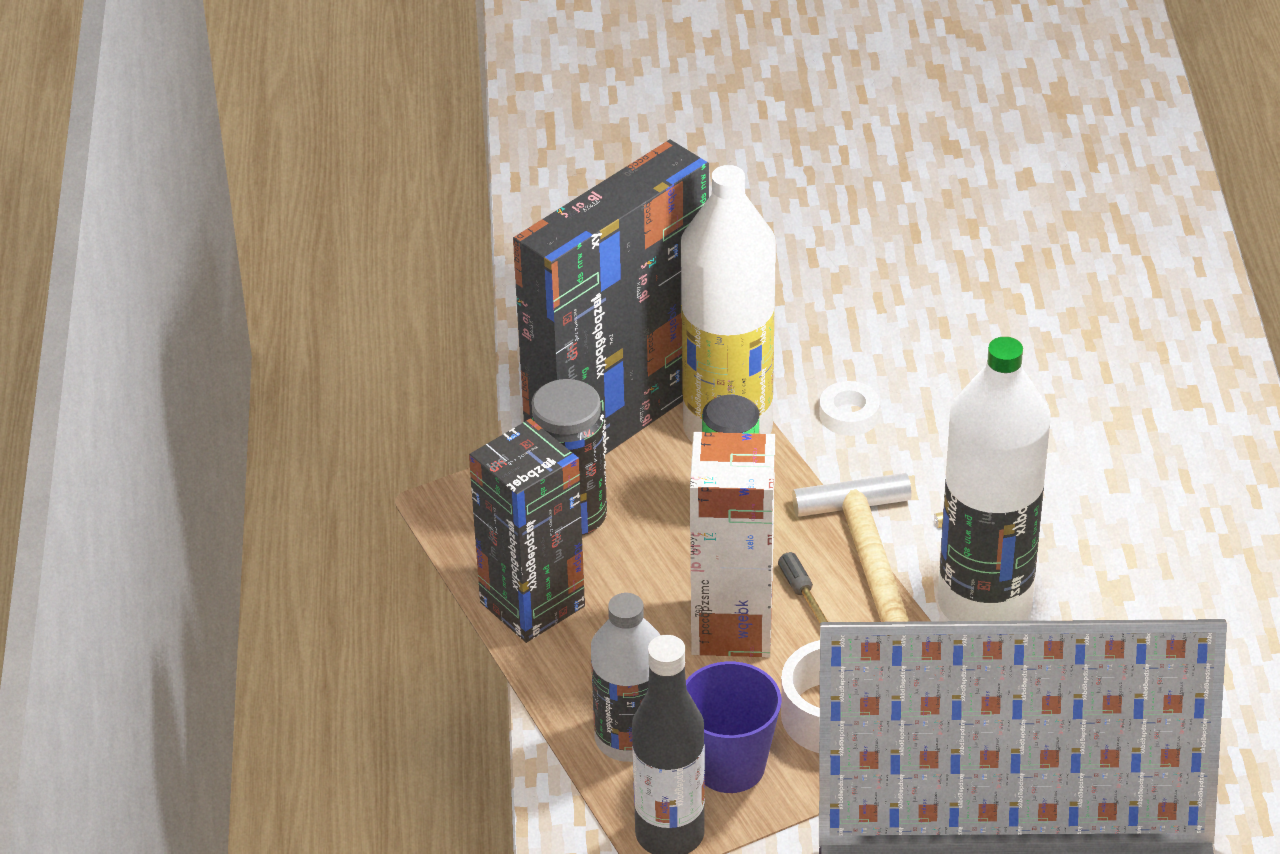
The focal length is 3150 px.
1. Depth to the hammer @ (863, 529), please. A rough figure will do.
approximately 10 ft
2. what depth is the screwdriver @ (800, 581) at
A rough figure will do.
approximately 10 ft
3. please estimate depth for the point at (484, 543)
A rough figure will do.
approximately 9 ft
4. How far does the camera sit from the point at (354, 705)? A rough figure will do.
approximately 12 ft
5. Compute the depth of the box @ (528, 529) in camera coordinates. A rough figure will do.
approximately 9 ft
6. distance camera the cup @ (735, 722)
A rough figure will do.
approximately 9 ft
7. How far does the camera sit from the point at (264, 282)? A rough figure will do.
approximately 14 ft
